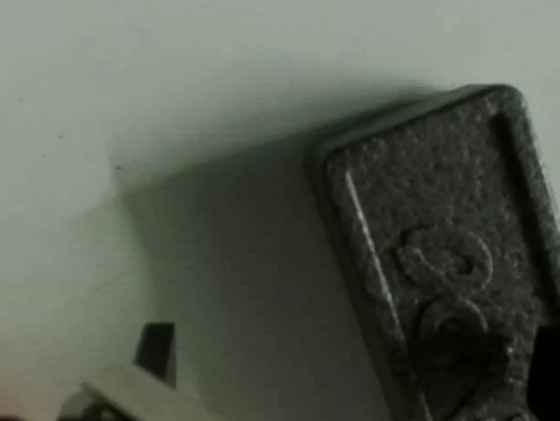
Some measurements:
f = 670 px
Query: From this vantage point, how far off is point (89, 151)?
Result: Depth: 179 mm.
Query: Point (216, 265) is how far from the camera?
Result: 185 mm, roughly.
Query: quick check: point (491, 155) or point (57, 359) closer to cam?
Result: It's point (491, 155).
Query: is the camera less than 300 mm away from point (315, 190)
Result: Yes.
